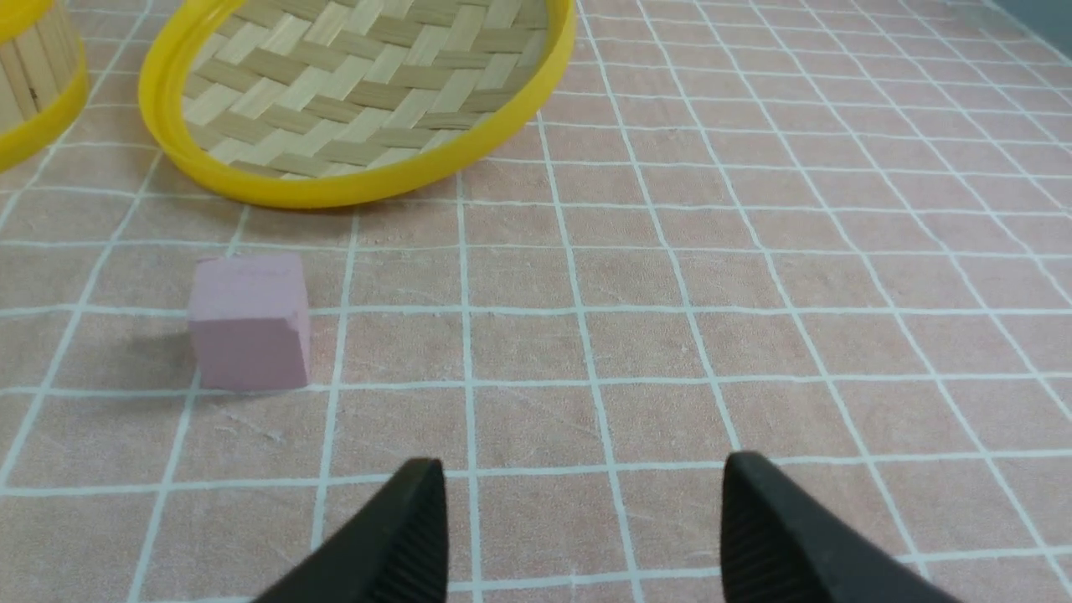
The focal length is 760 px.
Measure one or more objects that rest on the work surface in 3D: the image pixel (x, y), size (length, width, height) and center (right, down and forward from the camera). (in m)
1. pink cube: [249, 319]; [0.037, 0.032, 0.035]; [-0.098, 0.009, 0.273] m

